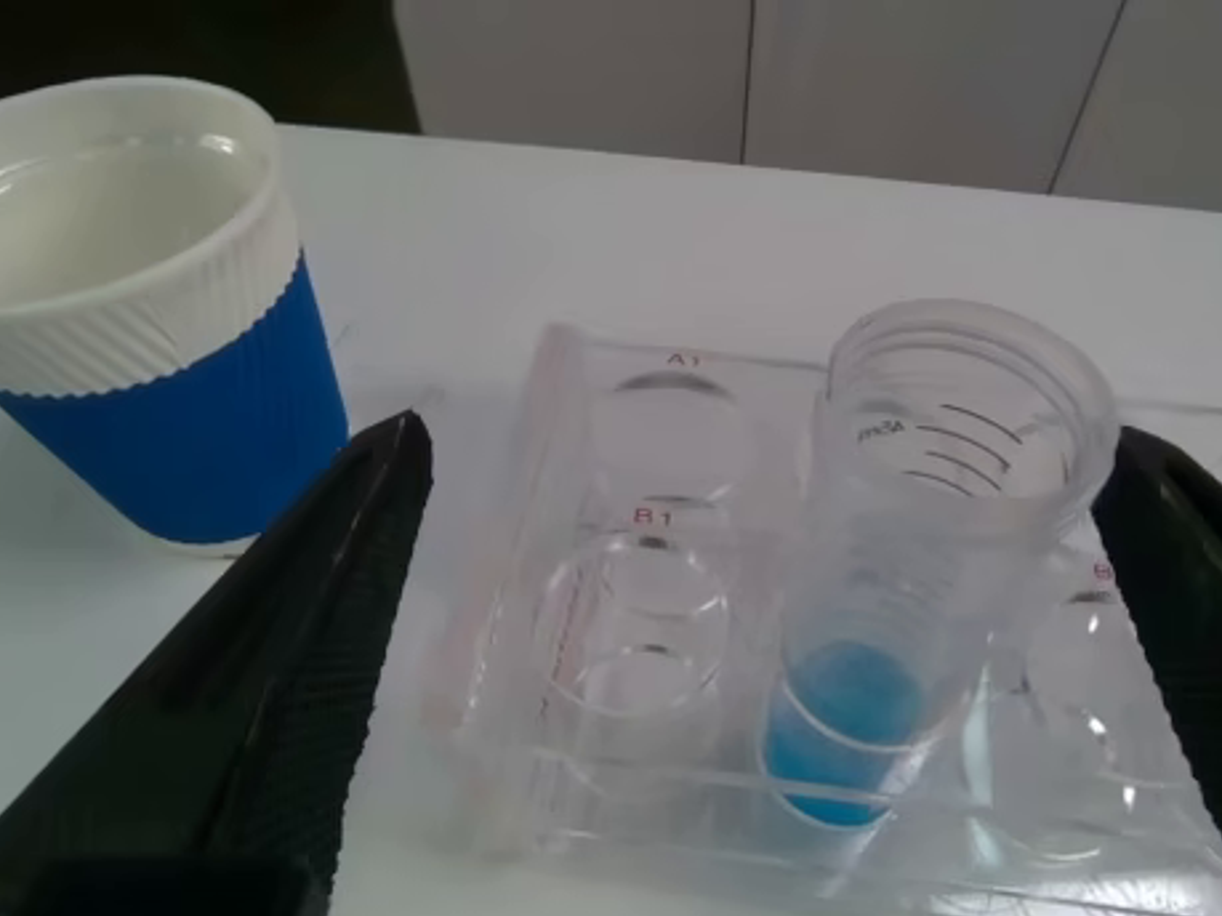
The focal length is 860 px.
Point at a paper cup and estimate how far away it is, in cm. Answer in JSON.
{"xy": [107, 294], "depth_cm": 14.7}
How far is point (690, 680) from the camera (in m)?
0.189
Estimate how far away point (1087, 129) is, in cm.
99.9
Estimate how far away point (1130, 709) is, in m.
0.187
